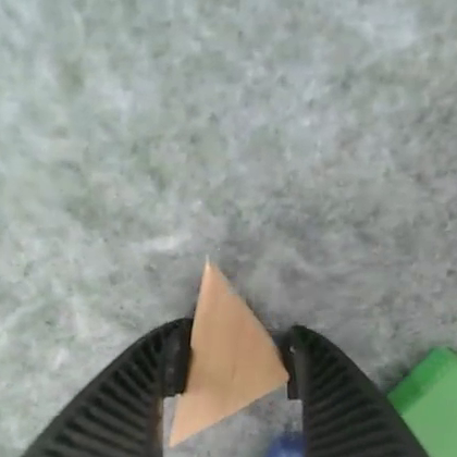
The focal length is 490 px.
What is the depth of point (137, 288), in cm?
11.5
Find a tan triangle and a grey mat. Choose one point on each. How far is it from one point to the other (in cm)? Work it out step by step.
Tan triangle: pixel (222, 373), depth ≈ 11.5 cm
Grey mat: pixel (233, 128), depth ≈ 10.4 cm
Offset in the image plane ≈ 5.4 cm
Depth offset = 11.5 − 10.4 = 1.1 cm
Distance = √(offset in the image plane² + depth offset²) = √(5.4² + 1.1²) = 5.5 cm
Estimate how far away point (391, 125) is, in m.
0.105
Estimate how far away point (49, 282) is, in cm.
11.3
